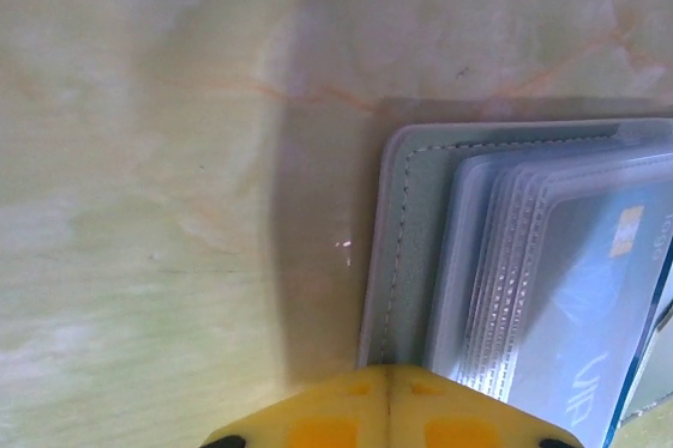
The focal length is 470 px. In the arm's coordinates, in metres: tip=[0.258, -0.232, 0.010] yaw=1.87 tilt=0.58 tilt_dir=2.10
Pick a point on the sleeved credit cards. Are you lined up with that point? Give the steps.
Sleeved credit cards: pixel (588, 286)
Where the gripper would land: (389, 359)
Error right in the image ≈ 0.040 m
Error up in the image ≈ 0.012 m
Image right, in the arm's axes = (cos(yaw), sin(yaw)) = (cos(1.87), sin(1.87)) = (-0.295, 0.956)
Image up, in the arm's axes = (-sin(yaw), cos(yaw)) = (-0.956, -0.295)
Move = error right · image right + error up · image up = 0.040 · (-0.295, 0.956) + 0.012 · (-0.956, -0.295) = (-0.023, 0.035) m
Goal = tip + move = (0.258, -0.232) + (-0.023, 0.035) = (0.235, -0.197) m
Distance to move = √((-0.023)² + 0.035²) = 0.042 m
Lined up (within 0.02 m)? 0.042 ≥ 0.02, so no
